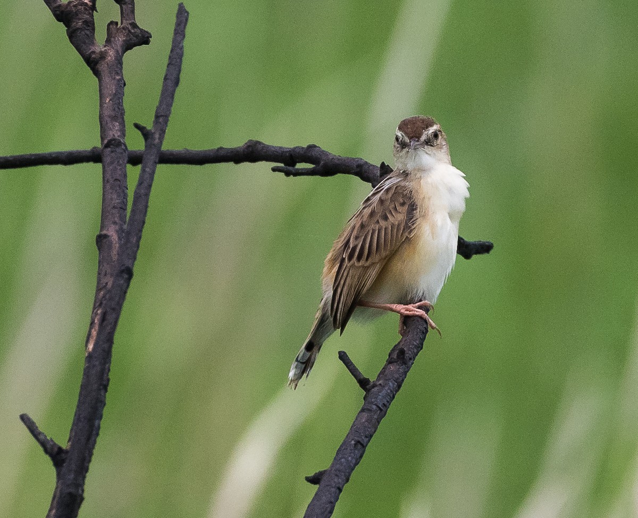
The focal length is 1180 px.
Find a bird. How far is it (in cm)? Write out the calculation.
Pixel: (393, 242)
Endpoints: (296, 387), (445, 134)
Size in pixels = √((445 − 296)² + (387 − 134)²) = 294 px
Real size ≈ 9.0 cm
Distance from the camera = focal length × real size ÷ size in pixels = 1180 × 9.0 ÷ 294 = 36.1 cm
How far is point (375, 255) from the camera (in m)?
0.357
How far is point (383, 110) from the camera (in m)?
0.455
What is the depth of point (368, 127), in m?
0.458
